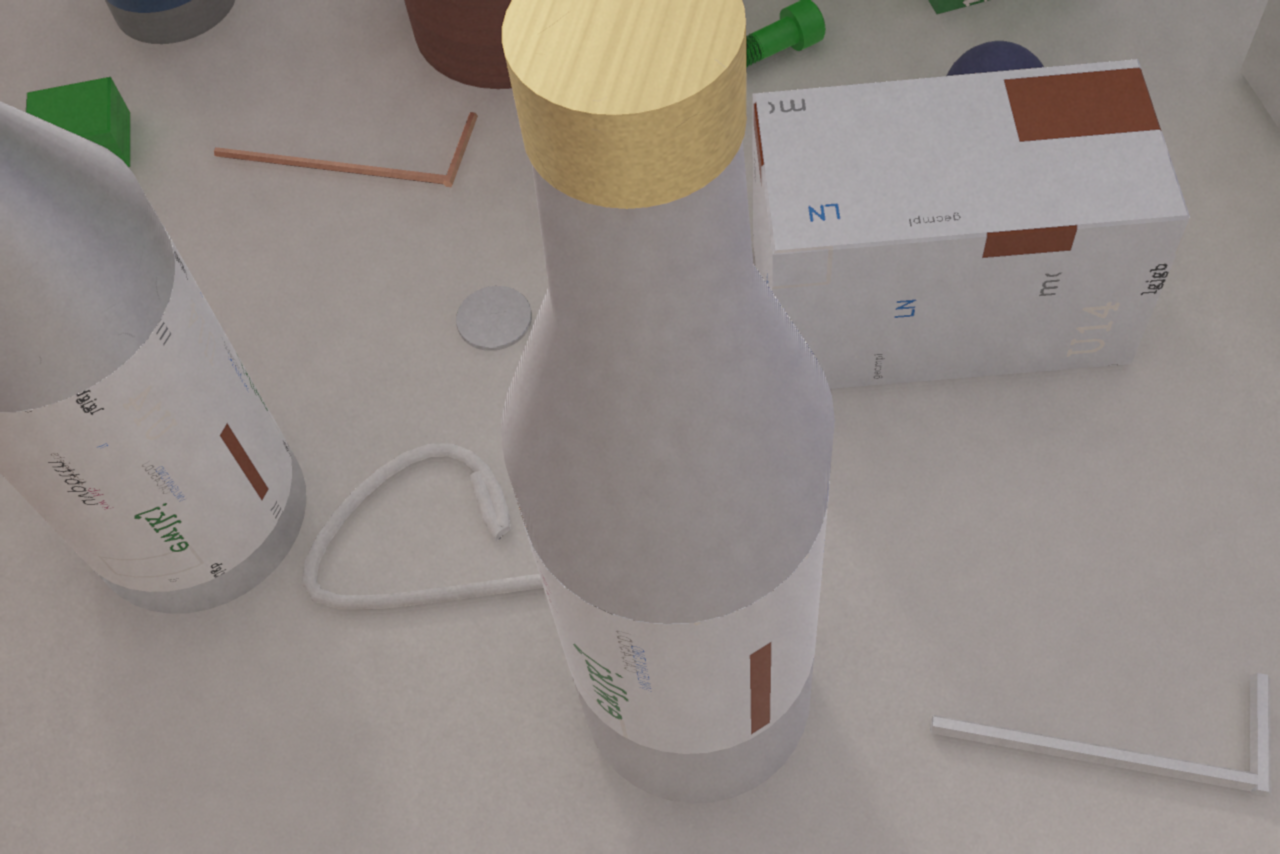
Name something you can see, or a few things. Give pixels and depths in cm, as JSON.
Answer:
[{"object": "box", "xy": [966, 220], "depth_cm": 35.7}, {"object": "hex key", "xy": [362, 168], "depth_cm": 46.9}]

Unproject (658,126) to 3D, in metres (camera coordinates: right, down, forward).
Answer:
(0.002, -0.036, 0.166)

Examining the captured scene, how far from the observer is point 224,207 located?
1.537ft

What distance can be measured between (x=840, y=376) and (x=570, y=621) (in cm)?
15.8

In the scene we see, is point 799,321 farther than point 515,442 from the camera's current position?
Yes

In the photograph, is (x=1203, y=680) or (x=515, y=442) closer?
(x=515, y=442)

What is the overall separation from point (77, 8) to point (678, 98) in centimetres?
43.7

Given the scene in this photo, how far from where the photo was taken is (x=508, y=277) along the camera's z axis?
44.4 cm

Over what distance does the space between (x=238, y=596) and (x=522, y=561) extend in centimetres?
8.0

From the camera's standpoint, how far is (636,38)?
6.69 inches

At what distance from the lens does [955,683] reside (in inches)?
14.35

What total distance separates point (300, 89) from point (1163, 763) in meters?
0.355

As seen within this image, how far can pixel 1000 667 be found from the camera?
366 millimetres

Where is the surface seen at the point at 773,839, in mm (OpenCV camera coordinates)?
(33, 103, 347)

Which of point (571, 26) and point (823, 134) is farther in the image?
point (823, 134)

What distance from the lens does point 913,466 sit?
398 millimetres

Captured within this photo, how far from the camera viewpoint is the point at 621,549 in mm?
234

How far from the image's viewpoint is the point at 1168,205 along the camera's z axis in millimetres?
355
